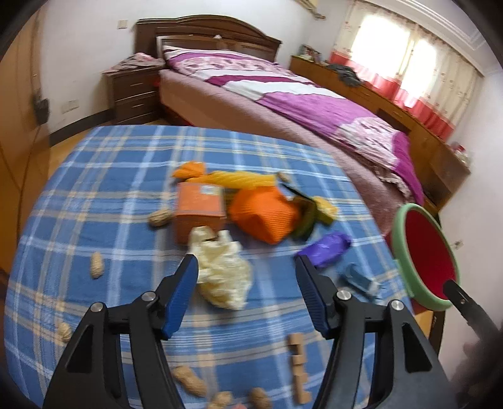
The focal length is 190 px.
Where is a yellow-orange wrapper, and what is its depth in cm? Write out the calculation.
Pixel: (232, 179)
Endpoints: (186, 180), (277, 180)
Apparent span = 277 - 186 = 91 px
True span ≈ 11.2 cm
Distance = focal length * true span / apparent span = 190 * 11.2 / 91 = 23.4 cm
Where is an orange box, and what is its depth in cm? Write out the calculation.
Pixel: (200, 205)
Endpoints: (173, 215), (223, 206)
Apparent span = sqrt((223 - 173)^2 + (215 - 206)^2) = 51 px
True span ≈ 4.6 cm
Distance = focal length * true span / apparent span = 190 * 4.6 / 51 = 17.1 cm
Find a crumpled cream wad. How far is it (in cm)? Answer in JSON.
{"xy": [225, 271], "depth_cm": 14.7}
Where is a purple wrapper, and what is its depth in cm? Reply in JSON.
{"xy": [327, 248], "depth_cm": 20.6}
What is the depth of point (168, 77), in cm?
114.0
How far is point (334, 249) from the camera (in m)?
0.208
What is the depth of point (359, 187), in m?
0.651
